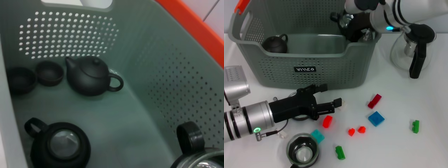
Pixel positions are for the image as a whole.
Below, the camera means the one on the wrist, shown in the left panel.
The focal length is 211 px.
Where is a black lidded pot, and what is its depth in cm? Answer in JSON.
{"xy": [61, 147], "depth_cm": 27.6}
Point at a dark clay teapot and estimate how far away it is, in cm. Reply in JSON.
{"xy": [91, 75], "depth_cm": 35.2}
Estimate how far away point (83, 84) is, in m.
0.353
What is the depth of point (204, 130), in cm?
30.5
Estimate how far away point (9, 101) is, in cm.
15.5
